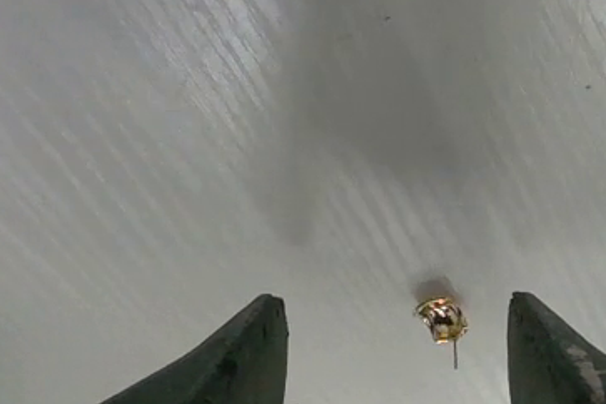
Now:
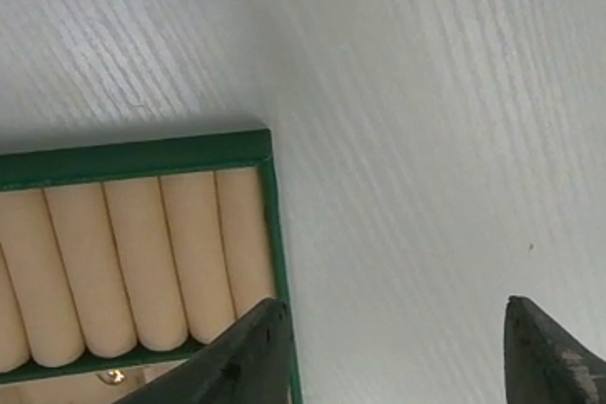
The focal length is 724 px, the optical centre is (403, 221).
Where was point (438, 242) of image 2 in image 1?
out of view
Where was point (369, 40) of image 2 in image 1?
out of view
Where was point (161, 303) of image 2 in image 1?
out of view
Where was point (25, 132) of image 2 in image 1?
out of view
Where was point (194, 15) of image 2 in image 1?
out of view
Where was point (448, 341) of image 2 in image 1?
out of view
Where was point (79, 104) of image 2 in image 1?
out of view
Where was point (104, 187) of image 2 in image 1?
out of view
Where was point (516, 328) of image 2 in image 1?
on the gripper
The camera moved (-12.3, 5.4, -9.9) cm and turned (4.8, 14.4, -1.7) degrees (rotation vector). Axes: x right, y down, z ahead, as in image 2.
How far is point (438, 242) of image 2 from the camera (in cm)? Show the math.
Same point in image 1: out of view, so can't triangulate
Depth: about 26.2 cm
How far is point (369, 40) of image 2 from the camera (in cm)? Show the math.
Same point in image 1: out of view, so can't triangulate
Depth: about 22.5 cm
